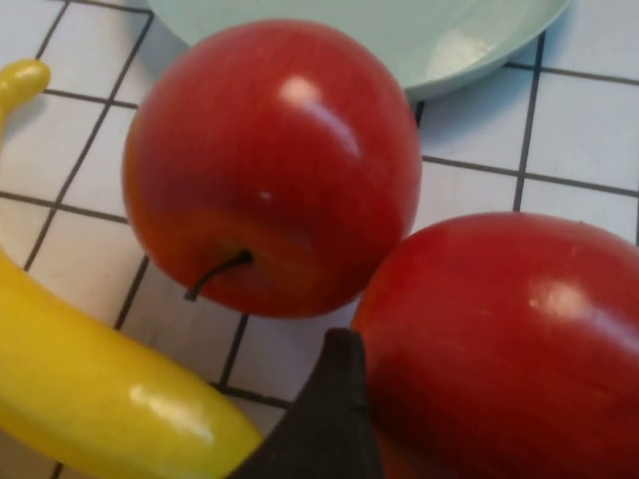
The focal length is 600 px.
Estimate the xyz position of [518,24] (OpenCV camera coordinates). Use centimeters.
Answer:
(7.5, -8.3, 22.5)

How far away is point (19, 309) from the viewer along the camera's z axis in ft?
0.524

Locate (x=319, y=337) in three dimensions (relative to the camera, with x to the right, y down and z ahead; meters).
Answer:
(0.001, 0.028, 0.185)

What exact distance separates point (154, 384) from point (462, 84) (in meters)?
0.144

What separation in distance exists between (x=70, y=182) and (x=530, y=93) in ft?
0.546

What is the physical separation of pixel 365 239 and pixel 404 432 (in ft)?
0.155

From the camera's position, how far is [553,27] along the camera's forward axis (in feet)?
0.737

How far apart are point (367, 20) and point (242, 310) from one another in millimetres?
130

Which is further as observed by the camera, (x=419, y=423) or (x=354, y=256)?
(x=354, y=256)

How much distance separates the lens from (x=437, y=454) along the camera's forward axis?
99 mm

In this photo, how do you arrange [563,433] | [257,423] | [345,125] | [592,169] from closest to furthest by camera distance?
1. [563,433]
2. [345,125]
3. [257,423]
4. [592,169]

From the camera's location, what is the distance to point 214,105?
127mm

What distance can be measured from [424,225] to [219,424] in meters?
0.089

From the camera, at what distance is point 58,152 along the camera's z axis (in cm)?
22.4

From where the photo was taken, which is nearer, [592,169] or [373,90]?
[373,90]

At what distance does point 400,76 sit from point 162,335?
4.81 inches

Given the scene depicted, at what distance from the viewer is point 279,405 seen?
178 millimetres

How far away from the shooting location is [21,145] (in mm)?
227

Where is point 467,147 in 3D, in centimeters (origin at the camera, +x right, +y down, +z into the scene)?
(5.2, -3.4, 20.6)

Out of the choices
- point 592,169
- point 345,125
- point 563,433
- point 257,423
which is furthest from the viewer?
point 592,169

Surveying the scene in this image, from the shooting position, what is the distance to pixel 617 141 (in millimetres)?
201

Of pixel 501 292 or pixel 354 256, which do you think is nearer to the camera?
pixel 501 292

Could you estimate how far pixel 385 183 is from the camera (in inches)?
5.32
